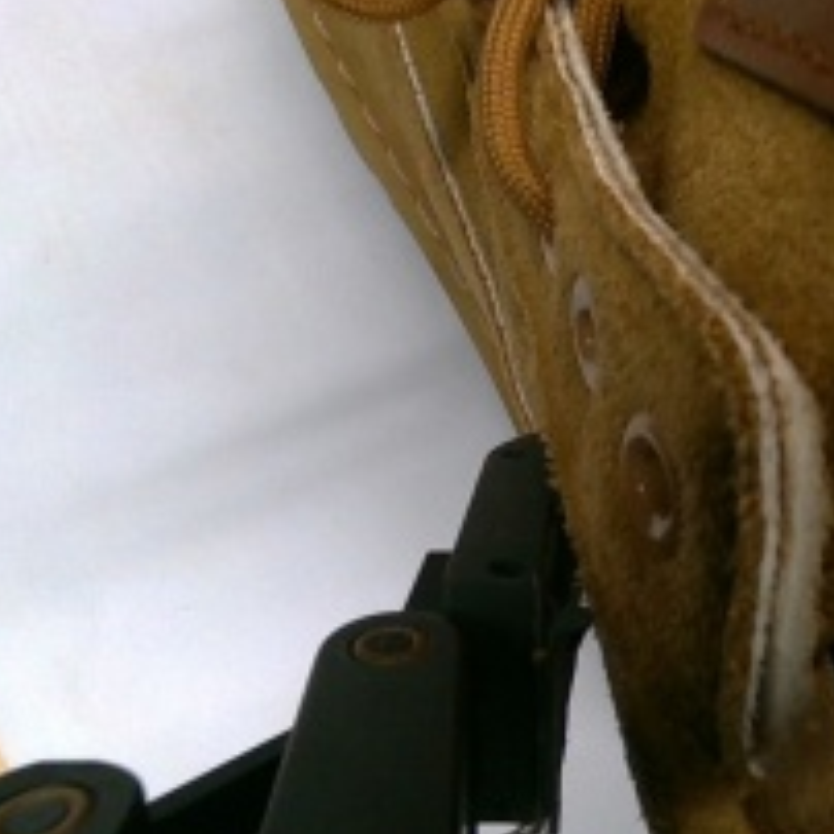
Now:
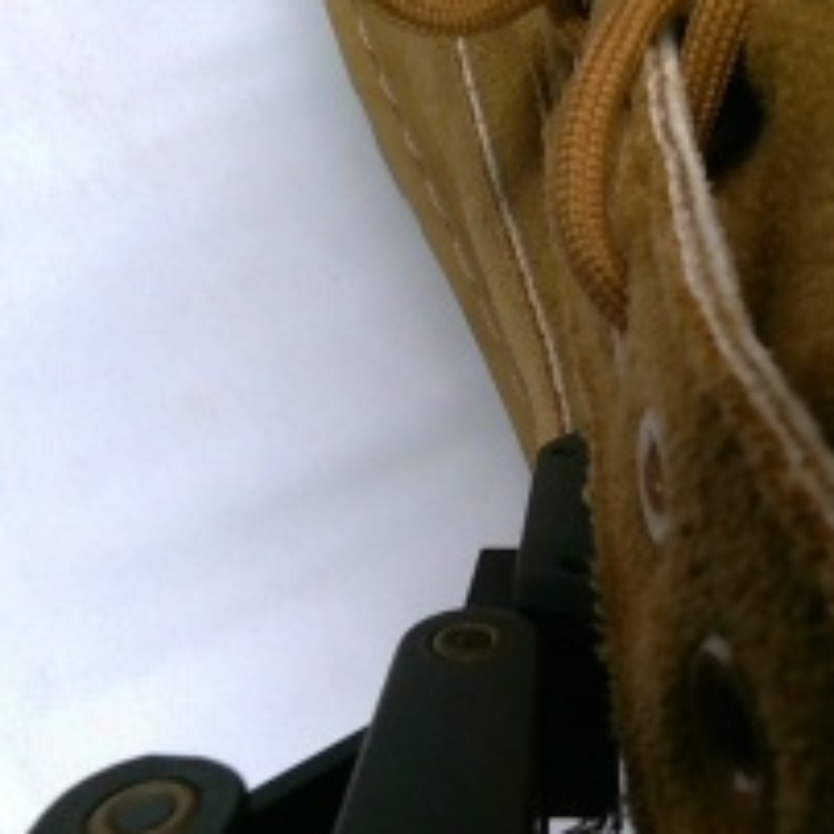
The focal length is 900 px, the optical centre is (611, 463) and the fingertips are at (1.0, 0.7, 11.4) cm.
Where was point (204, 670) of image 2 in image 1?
[238, 611]
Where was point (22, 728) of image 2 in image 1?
[72, 653]
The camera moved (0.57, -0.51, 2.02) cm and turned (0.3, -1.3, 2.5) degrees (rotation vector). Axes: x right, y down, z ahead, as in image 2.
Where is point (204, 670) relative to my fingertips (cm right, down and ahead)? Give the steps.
Match in image 1: (238, 611)
Lens distortion: small
Corrected for the turn = (238, 611) rotated by (-0.3, 1.3, -2.5) degrees = (268, 630)
Shift in x = 268 - 204 = 64 px
Pixels from centre = 268 - 611 = -343 px
Depth = (focal length * move right - pixels from centre * move ahead) / shift = (900 * 0.57 - (-343) * 2.02) / 64 = (513 - (-692.86)) / 64 = 1205.86 / 64 = 18.8 cm
Right of the camera = (x - centre x) * depth / focal length = (204 - 611) * 18.8 / 900 = -8.5 cm
Down from the camera = (y - centre y) * depth / focal length = (670 - 463) * 18.8 / 900 = 4.3 cm
From the fingertips = (right, down, depth) - fingertips = (-8.5, 4.3, 18.8) - (1.0, 0.7, 11.4) = (-9.5, 3.6, 7.4) cm
If I closed now, would that point be between the fingertips? no
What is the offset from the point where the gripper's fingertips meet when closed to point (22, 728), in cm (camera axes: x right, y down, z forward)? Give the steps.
Match in image 1: (72, 653)
Lens distortion: small
Corrected for the turn = (72, 653) rotated by (-0.3, 1.3, -2.5) degrees = (108, 678)
Shift in x = 108 - 22 = 86 px
Pixels from centre = 108 - 611 = -503 px
Depth = (focal length * move right - pixels from centre * move ahead) / shift = (900 * 0.57 - (-503) * 2.02) / 86 = (513 - (-1016.06)) / 86 = 1529.06 / 86 = 17.8 cm
Right of the camera ~ -11.8 cm
Down from the camera ~ 5.3 cm
From the fingertips = (right, down, depth) - fingertips = (-11.8, 5.3, 17.8) - (1.0, 0.7, 11.4) = (-12.8, 4.6, 6.4) cm
If I closed now, would that point be between the fingertips? no
